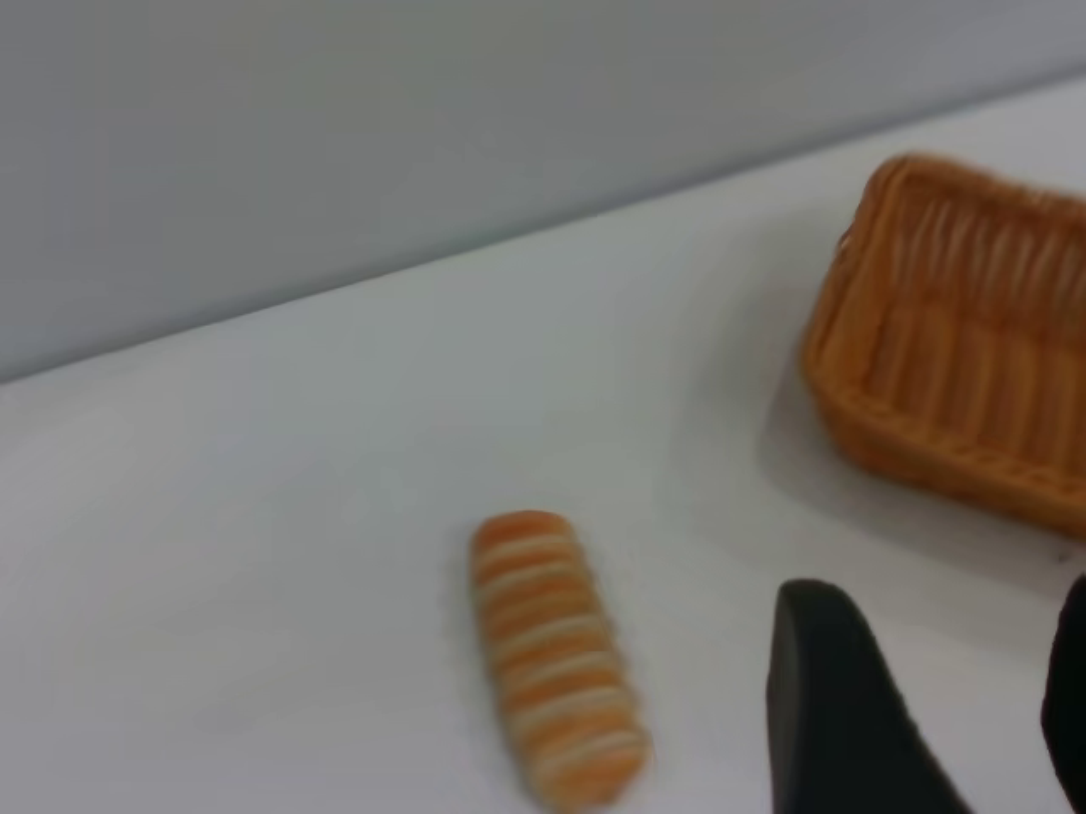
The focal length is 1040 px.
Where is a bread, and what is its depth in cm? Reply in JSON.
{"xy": [567, 704], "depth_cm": 46.7}
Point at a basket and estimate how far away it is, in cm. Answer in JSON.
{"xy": [944, 346], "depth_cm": 62.0}
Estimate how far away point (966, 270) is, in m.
0.631
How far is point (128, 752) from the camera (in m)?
0.493
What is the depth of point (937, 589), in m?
0.543
